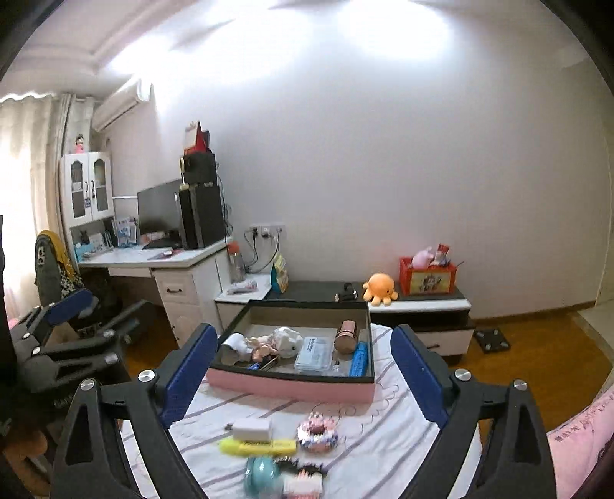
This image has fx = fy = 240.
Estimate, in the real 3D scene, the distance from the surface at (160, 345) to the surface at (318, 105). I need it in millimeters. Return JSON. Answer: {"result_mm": 2055}
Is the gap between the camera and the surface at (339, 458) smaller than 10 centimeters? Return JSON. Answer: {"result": false}
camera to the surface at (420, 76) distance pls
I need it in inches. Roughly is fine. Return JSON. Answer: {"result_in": 40}
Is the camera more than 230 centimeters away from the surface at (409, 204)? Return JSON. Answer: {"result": false}
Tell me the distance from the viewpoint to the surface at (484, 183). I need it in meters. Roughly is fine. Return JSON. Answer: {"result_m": 1.13}
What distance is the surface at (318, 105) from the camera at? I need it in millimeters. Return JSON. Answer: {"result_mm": 1214}
